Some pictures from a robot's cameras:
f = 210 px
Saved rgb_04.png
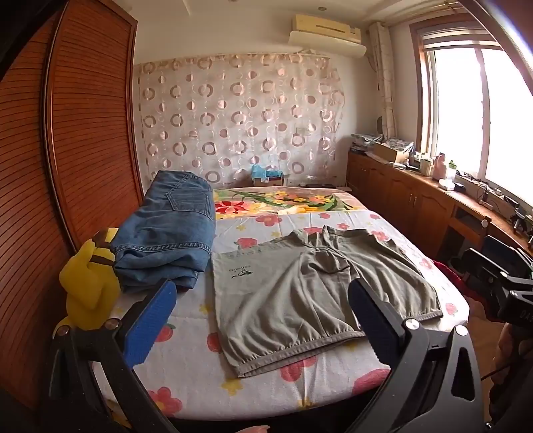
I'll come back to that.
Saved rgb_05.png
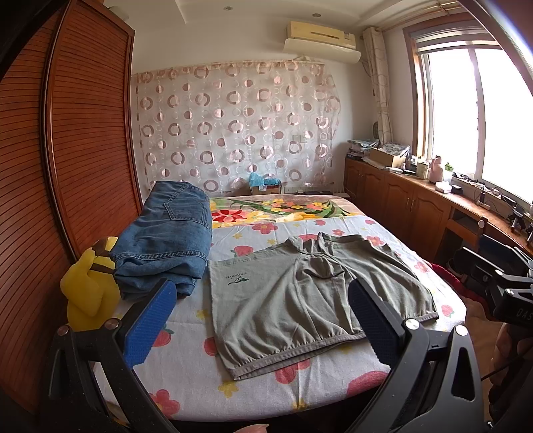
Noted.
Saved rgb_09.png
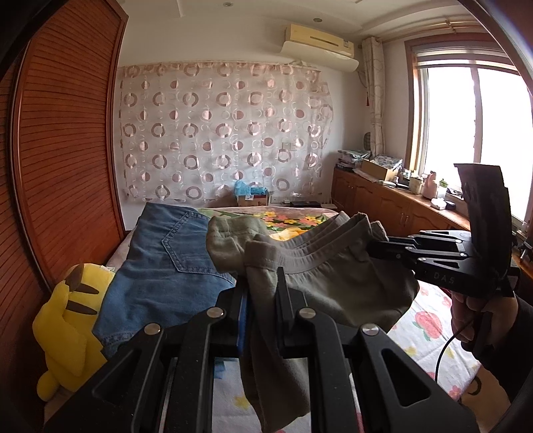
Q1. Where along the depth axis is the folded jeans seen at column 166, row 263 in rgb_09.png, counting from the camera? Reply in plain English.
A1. 25.8 centimeters or so.

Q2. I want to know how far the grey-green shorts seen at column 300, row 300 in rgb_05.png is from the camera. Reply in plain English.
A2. About 32.3 centimeters.

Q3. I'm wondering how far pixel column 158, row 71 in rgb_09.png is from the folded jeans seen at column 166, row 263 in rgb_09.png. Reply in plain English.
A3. I'd say 208.9 centimeters.

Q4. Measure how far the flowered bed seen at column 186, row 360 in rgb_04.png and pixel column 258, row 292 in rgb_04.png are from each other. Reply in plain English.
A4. Straight line: 15.8 centimeters.

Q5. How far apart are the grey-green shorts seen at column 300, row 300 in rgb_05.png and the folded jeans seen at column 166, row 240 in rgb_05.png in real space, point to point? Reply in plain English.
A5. Estimated: 25.2 centimeters.

